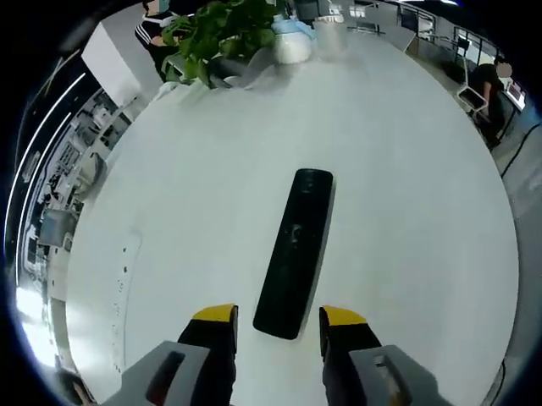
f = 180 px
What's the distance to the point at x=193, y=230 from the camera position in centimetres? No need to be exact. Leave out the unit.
19
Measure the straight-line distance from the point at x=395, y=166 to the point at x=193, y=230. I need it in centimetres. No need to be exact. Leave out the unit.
25
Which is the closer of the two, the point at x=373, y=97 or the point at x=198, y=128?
point at x=373, y=97
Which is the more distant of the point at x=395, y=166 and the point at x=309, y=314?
point at x=395, y=166
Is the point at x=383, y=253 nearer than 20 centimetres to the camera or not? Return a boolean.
true
